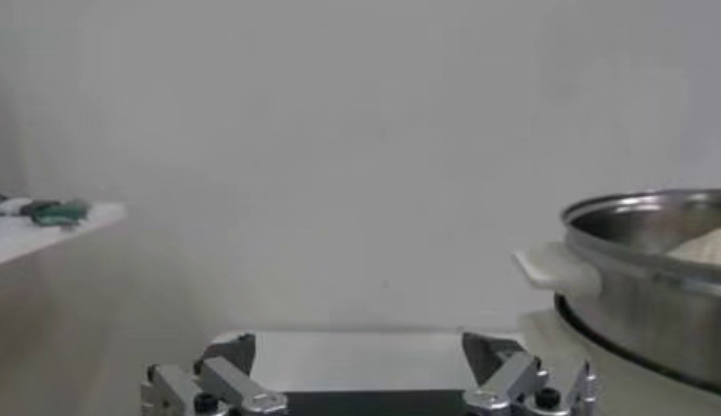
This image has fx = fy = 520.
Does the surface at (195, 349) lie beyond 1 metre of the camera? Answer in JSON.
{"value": false}

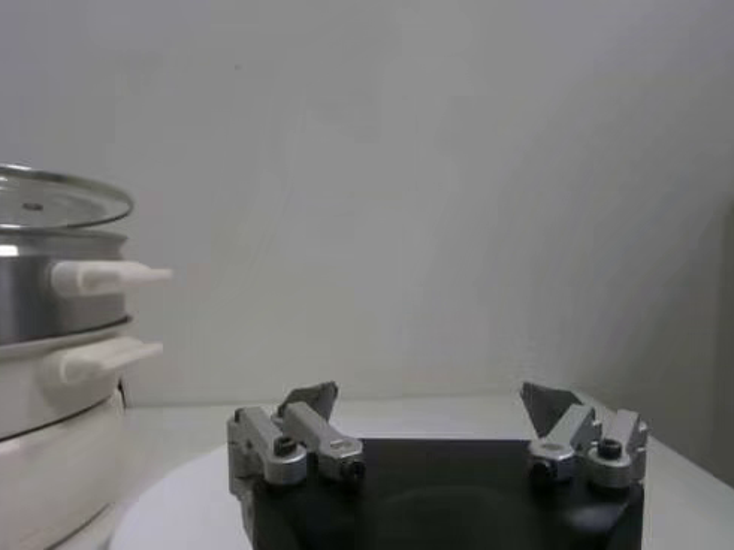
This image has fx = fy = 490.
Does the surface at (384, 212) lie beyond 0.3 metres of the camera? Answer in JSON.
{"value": true}

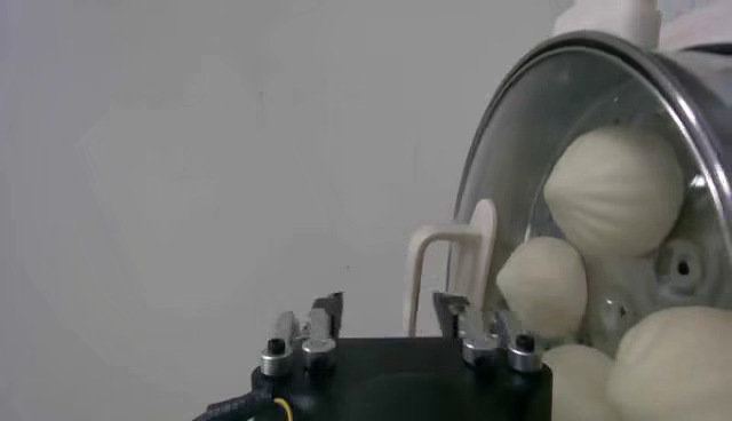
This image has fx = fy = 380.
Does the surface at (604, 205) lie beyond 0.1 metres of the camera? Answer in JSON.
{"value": true}

